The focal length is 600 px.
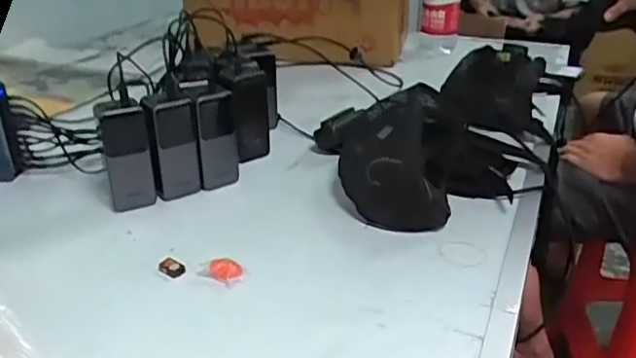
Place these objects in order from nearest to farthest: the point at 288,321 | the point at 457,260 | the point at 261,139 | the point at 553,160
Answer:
the point at 288,321, the point at 457,260, the point at 261,139, the point at 553,160

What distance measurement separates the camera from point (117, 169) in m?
0.730

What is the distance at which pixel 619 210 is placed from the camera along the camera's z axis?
1069mm

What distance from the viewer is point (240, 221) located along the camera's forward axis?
725mm

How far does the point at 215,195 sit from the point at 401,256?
0.857 ft

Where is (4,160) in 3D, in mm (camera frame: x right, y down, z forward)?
(-422, -26, 807)

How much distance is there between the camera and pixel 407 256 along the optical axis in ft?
2.201

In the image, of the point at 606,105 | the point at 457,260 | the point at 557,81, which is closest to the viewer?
the point at 457,260

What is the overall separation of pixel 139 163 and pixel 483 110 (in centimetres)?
58.0

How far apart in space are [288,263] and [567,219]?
0.622 m

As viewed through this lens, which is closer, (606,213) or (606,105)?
(606,213)

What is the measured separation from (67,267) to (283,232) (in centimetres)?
25.1

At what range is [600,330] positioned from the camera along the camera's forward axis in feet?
5.272

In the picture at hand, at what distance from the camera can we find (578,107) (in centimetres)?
162.4

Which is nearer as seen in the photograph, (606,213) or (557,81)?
(606,213)

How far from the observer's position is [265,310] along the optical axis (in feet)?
1.883

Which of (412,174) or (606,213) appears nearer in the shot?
(412,174)

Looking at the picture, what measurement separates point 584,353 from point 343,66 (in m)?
1.106

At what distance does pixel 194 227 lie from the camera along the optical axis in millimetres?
712

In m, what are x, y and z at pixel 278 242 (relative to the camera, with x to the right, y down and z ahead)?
(-0.046, 0.075, 0.705)

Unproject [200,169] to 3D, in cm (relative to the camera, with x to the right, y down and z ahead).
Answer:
(-15.4, -1.2, 79.1)

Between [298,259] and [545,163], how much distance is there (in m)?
0.518

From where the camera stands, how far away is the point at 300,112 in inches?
43.11
